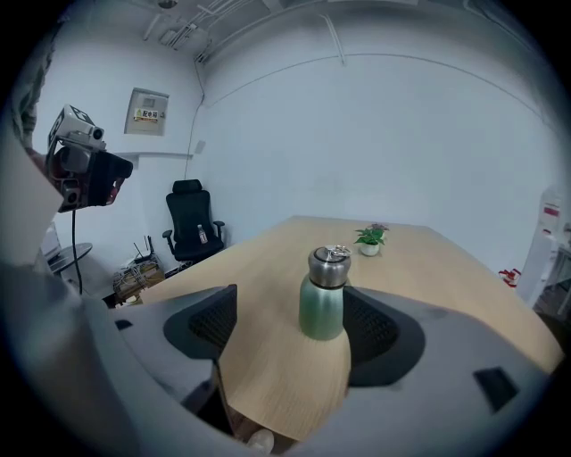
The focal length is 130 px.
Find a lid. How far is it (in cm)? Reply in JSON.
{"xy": [330, 262], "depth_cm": 15.0}
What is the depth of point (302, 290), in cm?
17.5
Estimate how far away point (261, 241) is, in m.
0.57
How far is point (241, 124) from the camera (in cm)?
116.6
